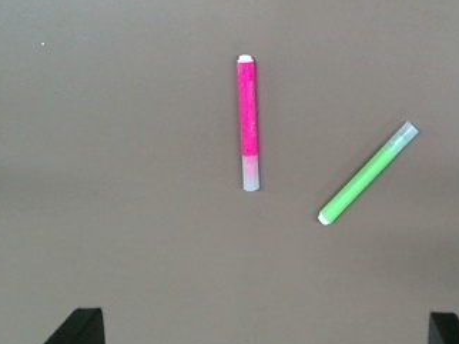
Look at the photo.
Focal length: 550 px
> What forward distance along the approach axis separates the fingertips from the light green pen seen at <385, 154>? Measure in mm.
379 mm
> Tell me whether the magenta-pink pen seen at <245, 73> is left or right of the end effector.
Left
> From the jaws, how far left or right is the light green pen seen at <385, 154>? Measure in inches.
3.5 in to the right
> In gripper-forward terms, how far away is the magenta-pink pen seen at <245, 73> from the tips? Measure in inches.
14.6 in
